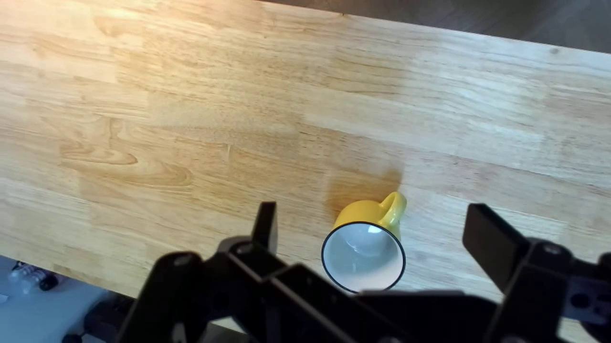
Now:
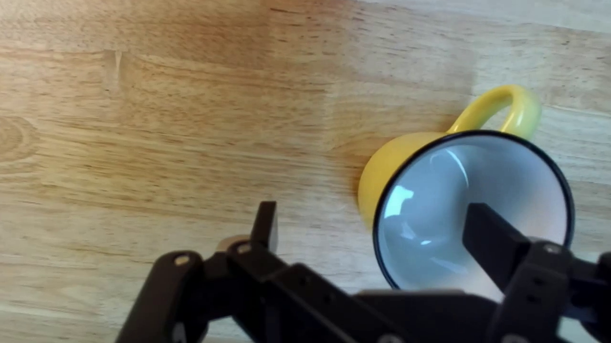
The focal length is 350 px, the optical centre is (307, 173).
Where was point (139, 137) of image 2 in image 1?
[236, 183]
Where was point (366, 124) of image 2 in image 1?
[343, 191]
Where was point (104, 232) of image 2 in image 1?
[218, 222]
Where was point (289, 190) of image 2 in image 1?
[303, 217]
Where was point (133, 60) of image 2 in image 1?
[235, 148]
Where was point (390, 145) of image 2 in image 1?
[349, 207]
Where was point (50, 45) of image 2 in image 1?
[200, 138]
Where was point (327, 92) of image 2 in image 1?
[325, 173]
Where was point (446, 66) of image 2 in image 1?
[387, 168]
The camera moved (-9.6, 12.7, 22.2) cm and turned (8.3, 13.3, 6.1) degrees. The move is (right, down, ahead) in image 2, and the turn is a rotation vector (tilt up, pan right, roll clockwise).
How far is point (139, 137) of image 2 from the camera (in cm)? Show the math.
In image 1: (236, 183)
Lens distortion: small
With the camera's turn undone = (236, 183) rotated by (-8.3, -13.3, -6.1) degrees = (148, 250)
Shift in y = 250 - 137 = 113 px
Pixels from centre = 250 - 173 = 77 px
Depth = (focal length * move down - pixels from centre * move ahead) / shift = (350 * 12.7 - 77 * 22.2) / 113 = (4445 - 1709.4) / 113 = 2735.6 / 113 = 24.2 cm
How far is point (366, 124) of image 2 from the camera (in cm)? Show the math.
In image 1: (343, 191)
Lens distortion: small
With the camera's turn undone = (343, 191) rotated by (-8.3, -13.3, -6.1) degrees = (266, 243)
Shift in y = 243 - 124 = 119 px
Pixels from centre = 243 - 173 = 70 px
Depth = (focal length * move down - pixels from centre * move ahead) / shift = (350 * 12.7 - 70 * 22.2) / 119 = (4445 - 1554) / 119 = 2891 / 119 = 24.3 cm
